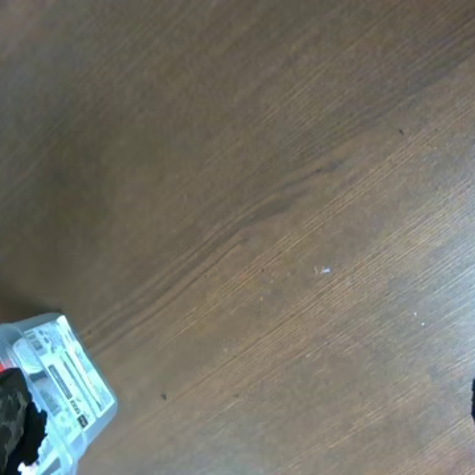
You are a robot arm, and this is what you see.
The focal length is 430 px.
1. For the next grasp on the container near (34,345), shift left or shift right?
left
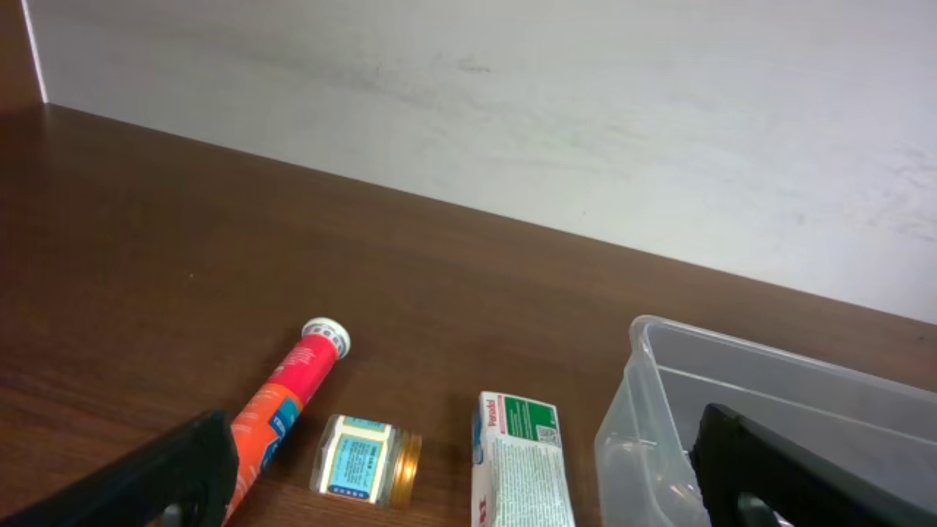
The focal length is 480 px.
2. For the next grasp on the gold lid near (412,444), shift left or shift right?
left
